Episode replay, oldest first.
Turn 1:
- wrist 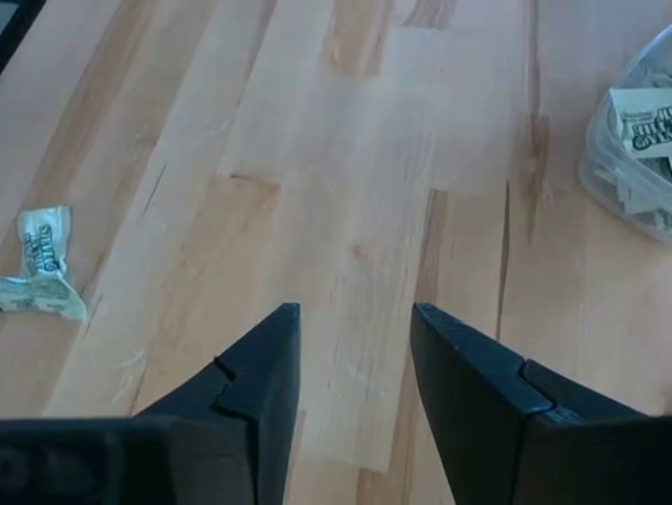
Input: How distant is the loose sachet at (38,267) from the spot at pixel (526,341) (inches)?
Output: 10.6 inches
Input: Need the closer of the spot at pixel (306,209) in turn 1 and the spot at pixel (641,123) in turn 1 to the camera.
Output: The spot at pixel (641,123) in turn 1
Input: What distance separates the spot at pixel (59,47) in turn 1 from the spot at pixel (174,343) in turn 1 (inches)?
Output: 9.9 inches
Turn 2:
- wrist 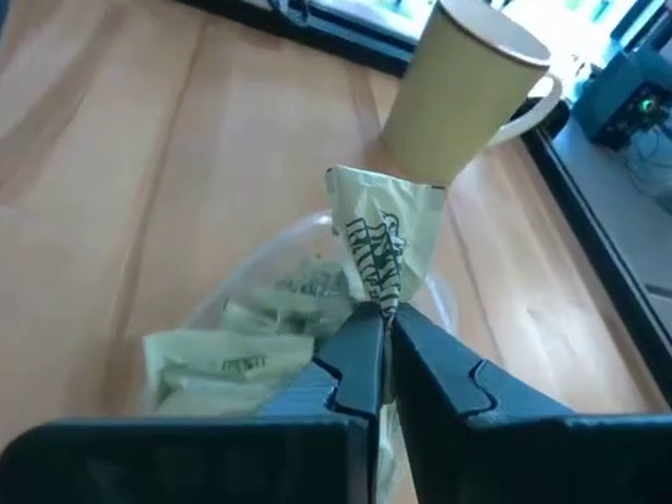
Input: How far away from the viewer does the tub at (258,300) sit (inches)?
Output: 7.2 inches
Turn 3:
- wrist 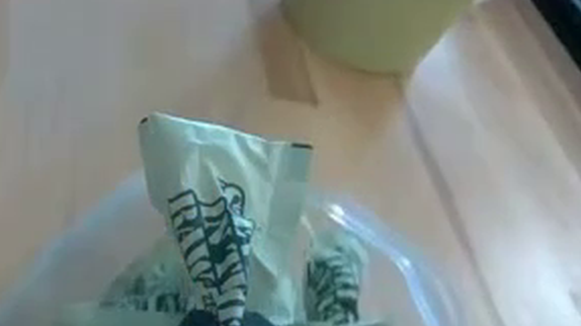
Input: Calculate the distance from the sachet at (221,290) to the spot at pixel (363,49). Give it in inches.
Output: 9.1 inches
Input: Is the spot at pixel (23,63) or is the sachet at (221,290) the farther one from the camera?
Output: The spot at pixel (23,63)
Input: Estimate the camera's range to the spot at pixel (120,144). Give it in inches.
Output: 9.1 inches
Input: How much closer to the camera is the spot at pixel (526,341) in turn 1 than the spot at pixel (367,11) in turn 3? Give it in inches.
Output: 2.9 inches
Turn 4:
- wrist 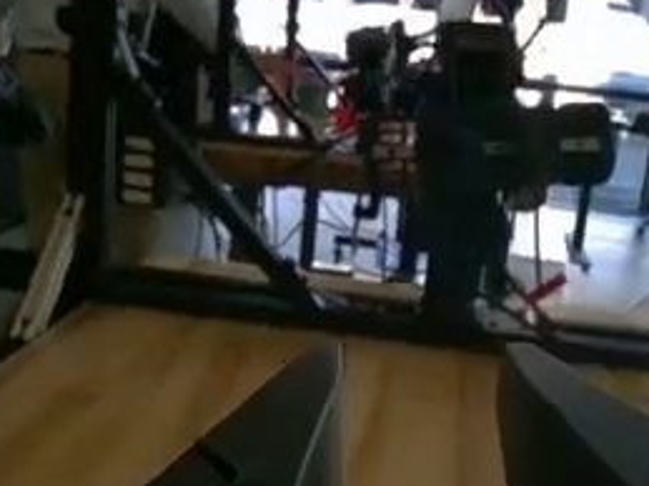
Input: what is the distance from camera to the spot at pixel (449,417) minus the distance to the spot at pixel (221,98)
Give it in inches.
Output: -54.9 inches
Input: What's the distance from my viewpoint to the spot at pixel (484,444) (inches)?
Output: 23.5 inches
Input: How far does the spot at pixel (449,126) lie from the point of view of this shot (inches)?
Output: 23.5 inches
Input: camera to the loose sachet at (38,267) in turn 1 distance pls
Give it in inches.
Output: 10.1 inches
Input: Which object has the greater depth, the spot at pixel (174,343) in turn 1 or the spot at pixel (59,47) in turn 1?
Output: The spot at pixel (59,47) in turn 1
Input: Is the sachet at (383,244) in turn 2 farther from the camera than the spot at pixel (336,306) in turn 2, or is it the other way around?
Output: The spot at pixel (336,306) in turn 2
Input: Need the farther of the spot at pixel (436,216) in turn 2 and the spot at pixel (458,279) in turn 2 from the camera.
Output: The spot at pixel (458,279) in turn 2
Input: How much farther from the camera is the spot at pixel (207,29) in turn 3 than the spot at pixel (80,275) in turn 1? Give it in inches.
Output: 1.7 inches
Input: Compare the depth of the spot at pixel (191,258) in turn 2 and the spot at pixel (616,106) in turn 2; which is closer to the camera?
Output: The spot at pixel (191,258) in turn 2
